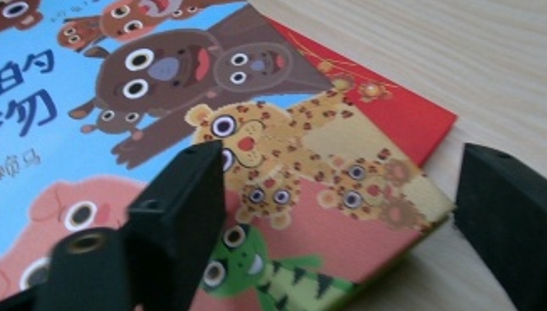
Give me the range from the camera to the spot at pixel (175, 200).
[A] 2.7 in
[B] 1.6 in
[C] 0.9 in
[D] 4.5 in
[A] 2.7 in
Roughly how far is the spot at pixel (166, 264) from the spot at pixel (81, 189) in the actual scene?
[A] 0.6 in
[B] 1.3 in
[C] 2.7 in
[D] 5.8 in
[C] 2.7 in
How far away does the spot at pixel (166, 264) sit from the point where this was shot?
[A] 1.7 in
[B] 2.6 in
[B] 2.6 in
